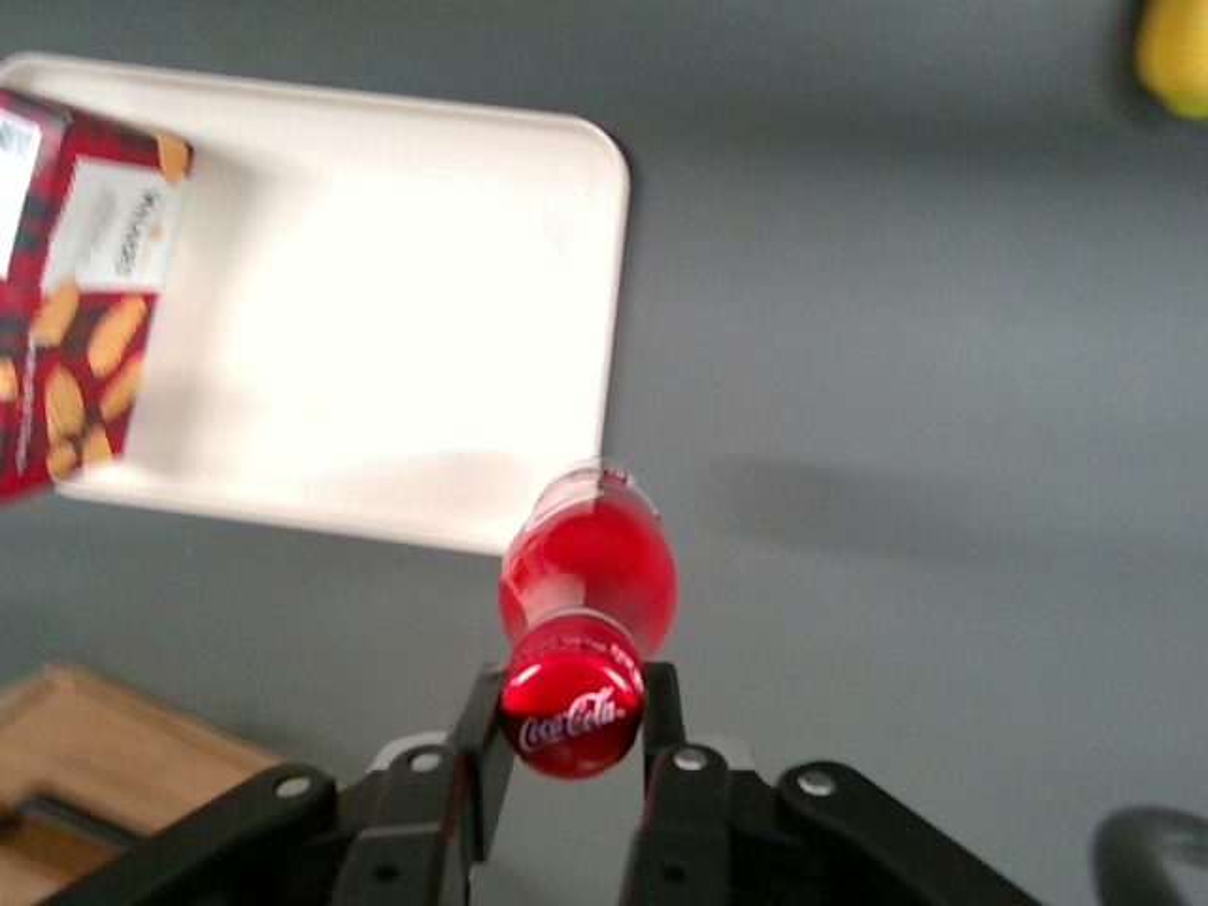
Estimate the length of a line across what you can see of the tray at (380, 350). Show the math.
Real size ≈ 27.4 cm
Edges: (269, 522), (319, 89)
Size in pixels = √((319 - 269)² + (522 - 89)²) = 436 px
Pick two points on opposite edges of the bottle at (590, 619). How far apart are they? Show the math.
Real size ≈ 4.5 cm
Edges: (503, 619), (671, 619)
Size in pixels = 671 - 503 = 168 px
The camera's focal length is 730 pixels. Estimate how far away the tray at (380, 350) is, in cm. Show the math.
Depth = focal length × real size / size in pixels = 730 × 27.4 / 436 = 45.9 cm
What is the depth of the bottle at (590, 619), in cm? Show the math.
Depth = focal length × real size / size in pixels = 730 × 4.5 / 168 = 19.6 cm
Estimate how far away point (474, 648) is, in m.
0.50
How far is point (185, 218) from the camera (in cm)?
44.3
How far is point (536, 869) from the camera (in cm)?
54.7
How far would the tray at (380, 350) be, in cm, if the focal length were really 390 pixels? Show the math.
Depth = focal length × real size / size in pixels = 390 × 27.4 / 436 = 24.5 cm
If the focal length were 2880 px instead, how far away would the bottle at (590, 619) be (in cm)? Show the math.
Depth = focal length × real size / size in pixels = 2880 × 4.5 / 168 = 77.1 cm
